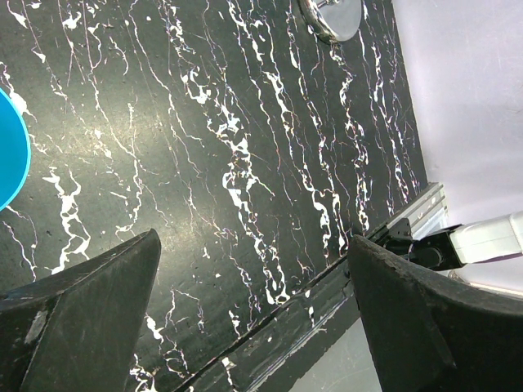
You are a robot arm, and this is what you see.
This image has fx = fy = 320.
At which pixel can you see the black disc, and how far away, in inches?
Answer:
Not found.
Is the blue disc at pixel (12, 151) right of the gripper or left of it?
Answer:
Left.
